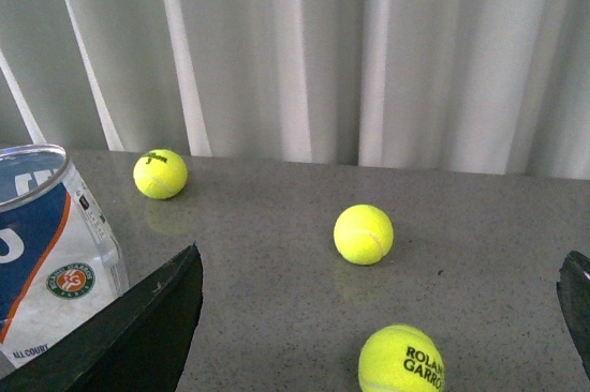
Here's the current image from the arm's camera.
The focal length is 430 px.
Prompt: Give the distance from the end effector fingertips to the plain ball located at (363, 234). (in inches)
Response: About 14.6 in.

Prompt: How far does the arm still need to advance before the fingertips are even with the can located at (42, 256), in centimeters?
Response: About 10.2 cm.

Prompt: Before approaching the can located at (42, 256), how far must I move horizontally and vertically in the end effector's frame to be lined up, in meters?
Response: Left by 0.173 m; down by 0.093 m.

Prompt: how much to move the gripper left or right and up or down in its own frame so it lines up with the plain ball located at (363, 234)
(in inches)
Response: Right by 0.7 in; down by 9.0 in.

